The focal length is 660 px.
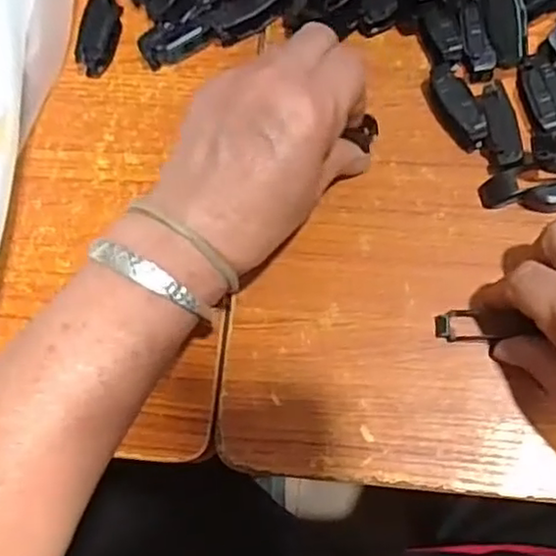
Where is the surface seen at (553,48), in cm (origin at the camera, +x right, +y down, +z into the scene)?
(15.5, -12.6, 37.2)

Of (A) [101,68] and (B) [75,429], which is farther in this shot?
(A) [101,68]

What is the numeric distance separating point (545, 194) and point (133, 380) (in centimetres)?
23.5

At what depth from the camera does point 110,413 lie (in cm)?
29.3

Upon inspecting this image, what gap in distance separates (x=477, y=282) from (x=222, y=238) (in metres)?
0.146

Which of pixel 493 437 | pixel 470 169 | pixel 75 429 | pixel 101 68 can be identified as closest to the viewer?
pixel 75 429

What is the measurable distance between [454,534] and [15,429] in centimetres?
33.8

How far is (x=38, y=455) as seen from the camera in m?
0.278

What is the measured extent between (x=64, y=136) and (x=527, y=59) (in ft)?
0.896

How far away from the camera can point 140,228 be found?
303 mm

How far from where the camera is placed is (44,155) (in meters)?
0.420

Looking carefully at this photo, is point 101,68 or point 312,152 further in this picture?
point 101,68

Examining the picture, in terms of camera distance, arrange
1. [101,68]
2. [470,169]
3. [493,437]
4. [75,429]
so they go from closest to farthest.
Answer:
[75,429] → [493,437] → [470,169] → [101,68]

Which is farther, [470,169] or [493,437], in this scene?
[470,169]

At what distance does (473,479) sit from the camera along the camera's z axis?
32.7cm

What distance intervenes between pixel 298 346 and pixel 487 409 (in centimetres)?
10.8

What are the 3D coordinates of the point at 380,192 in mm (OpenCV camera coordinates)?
(60, -47, 378)

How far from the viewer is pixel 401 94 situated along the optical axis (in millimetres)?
393

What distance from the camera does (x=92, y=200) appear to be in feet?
1.340

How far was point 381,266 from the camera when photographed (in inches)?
14.50

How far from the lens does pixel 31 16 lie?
0.424 m

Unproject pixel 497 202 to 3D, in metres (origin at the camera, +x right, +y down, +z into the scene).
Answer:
(0.124, -0.041, 0.366)

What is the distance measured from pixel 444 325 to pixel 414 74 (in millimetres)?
150
